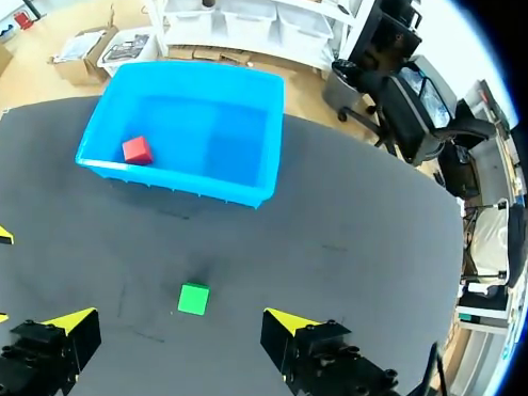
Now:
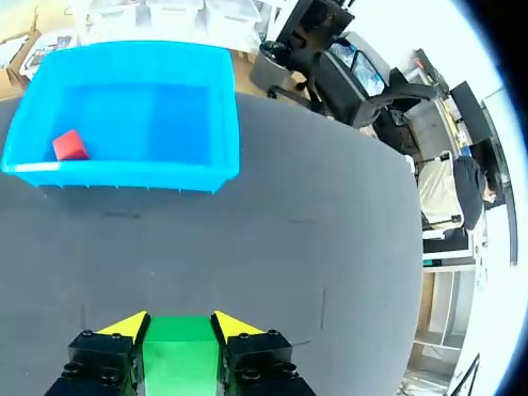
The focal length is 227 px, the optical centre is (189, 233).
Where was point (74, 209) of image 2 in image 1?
[134, 203]
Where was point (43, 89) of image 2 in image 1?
[118, 95]
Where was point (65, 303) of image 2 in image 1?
[111, 279]
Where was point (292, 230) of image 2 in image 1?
[324, 255]
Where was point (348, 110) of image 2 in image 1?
[412, 141]
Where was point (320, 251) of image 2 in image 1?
[347, 280]
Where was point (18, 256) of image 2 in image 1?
[79, 233]
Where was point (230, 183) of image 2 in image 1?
[269, 202]
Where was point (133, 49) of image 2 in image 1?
[198, 70]
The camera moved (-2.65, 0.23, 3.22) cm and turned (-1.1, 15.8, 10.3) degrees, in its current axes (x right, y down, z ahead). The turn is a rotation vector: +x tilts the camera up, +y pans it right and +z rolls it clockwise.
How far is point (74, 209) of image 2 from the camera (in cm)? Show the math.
Match in image 1: (134, 203)
Lens distortion: too large to triangulate
Depth: about 22.2 cm
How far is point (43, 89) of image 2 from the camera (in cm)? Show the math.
Match in image 1: (118, 95)
Lens distortion: too large to triangulate
Depth: about 18.6 cm
